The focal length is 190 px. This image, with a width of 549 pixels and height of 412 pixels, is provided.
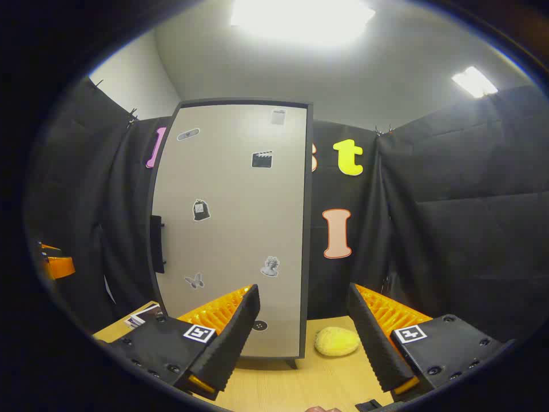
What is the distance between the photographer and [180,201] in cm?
38.4

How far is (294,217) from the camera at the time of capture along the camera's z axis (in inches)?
15.49

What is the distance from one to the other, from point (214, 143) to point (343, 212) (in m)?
0.923

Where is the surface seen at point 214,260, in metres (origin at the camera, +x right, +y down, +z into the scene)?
(-0.138, 0.136, 0.377)

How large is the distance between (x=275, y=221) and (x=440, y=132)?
2.900ft

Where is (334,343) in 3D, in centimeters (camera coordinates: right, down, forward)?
(21.4, 64.2, 51.3)

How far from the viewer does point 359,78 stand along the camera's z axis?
4.065 feet

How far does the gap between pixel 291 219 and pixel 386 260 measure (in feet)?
2.493

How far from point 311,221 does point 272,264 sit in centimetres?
70.6

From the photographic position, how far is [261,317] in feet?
1.218

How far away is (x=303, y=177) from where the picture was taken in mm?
401

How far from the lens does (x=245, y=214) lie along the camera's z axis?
38.9cm

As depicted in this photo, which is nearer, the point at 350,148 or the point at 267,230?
the point at 267,230

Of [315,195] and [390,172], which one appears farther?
[315,195]

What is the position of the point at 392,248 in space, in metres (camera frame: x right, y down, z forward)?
(0.613, 0.258, 0.783)

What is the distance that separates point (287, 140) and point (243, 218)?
0.752 feet

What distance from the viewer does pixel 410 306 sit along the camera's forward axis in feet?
1.819

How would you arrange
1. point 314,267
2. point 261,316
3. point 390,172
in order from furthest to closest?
point 314,267 → point 390,172 → point 261,316

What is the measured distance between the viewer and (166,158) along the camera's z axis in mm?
391

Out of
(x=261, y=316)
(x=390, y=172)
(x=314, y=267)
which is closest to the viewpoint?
(x=261, y=316)

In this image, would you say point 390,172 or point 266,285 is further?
point 390,172

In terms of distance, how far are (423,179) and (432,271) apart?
48.9 cm

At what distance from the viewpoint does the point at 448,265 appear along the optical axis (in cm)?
43.1
